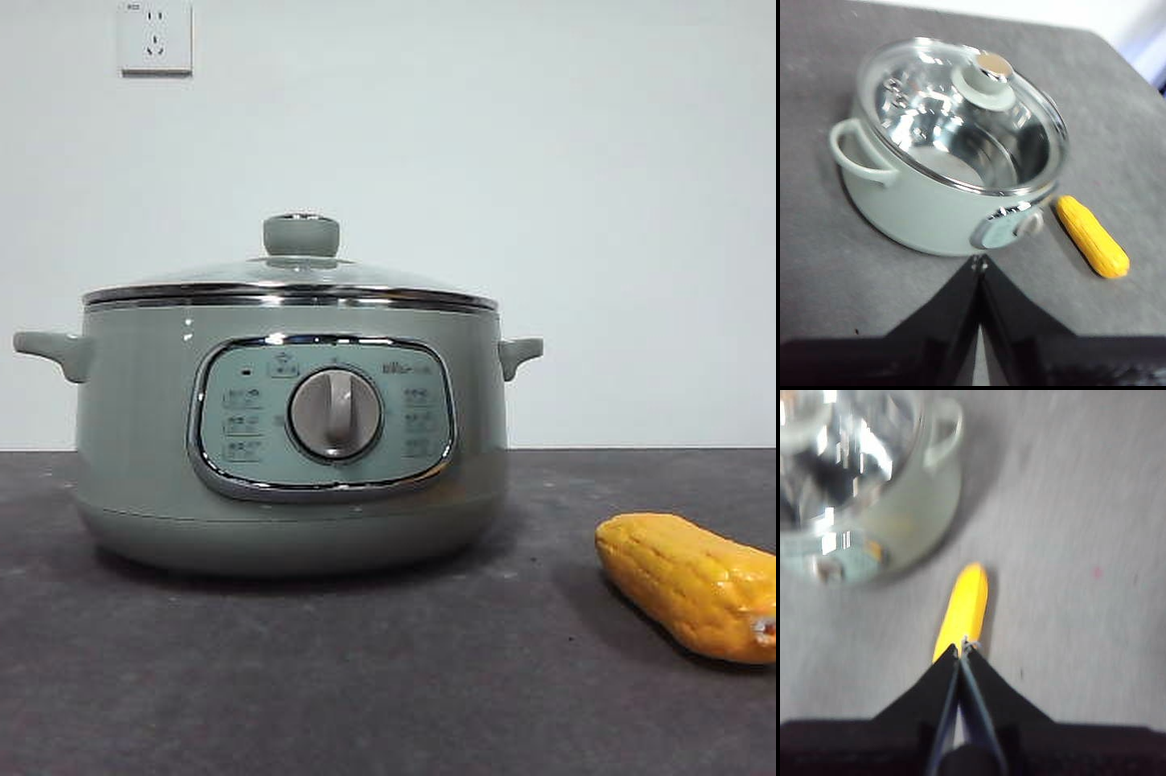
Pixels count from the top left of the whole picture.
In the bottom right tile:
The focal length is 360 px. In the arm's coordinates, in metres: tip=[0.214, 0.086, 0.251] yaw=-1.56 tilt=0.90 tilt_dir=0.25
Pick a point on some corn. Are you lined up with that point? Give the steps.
Corn: pixel (964, 608)
Spot straight below the gripper: (1034, 728)
Gap right in the picture ≈ -0.056 m
Gap up in the picture ≈ 0.110 m
Picture right, in the arm's axes = (cos(yaw), sin(yaw)) = (cos(-1.56), sin(-1.56)) = (0.011, -1.000)
Picture up, in the arm's axes = (-sin(yaw), cos(yaw)) = (1.000, 0.011)
Move = gap right · picture right + gap up · picture up = -0.056 · (0.011, -1.000) + 0.110 · (1.000, 0.011) = (0.109, 0.057) m
New position = tip + move = (0.214, 0.086) + (0.109, 0.057) = (0.323, 0.143) m
Length of the move = √(0.109² + 0.057²) = 0.123 m
Lined up (within 0.02 m)? 0.123 ≥ 0.02, so no
